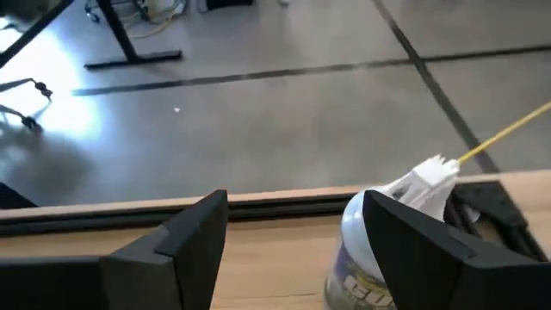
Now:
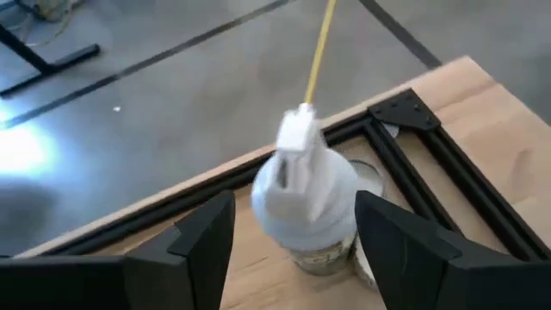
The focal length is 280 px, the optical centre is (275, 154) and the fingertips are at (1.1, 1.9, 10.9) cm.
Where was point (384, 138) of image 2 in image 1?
[462, 217]
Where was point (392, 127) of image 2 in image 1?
[472, 211]
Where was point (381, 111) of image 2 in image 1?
[464, 192]
